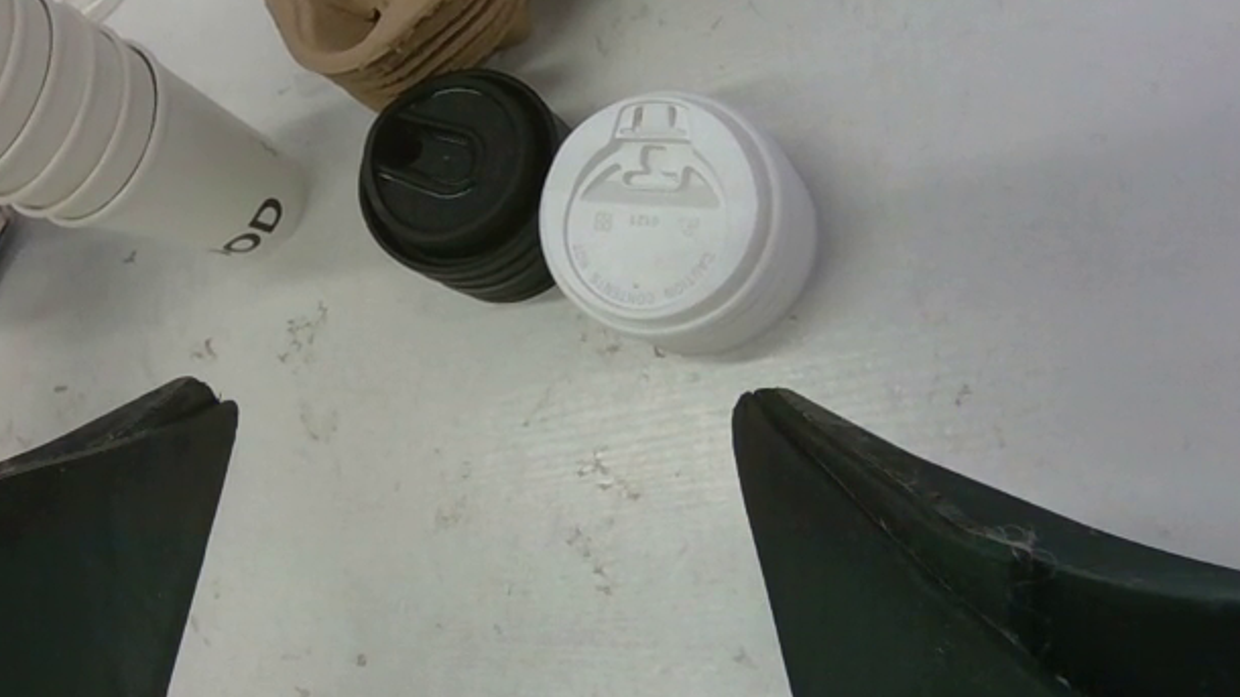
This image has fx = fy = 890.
If a gripper meant to grasp the leftmost of the black lid at pixel [462, 143] or the white lid at pixel [677, 208] in the image slipped onto the other one, which did it end up grasping? Answer: the white lid
Which would a vertical shutter slit moving right-to-left across the frame expose last, the white lid at pixel [677, 208] or the black lid at pixel [462, 143]? Answer: the black lid
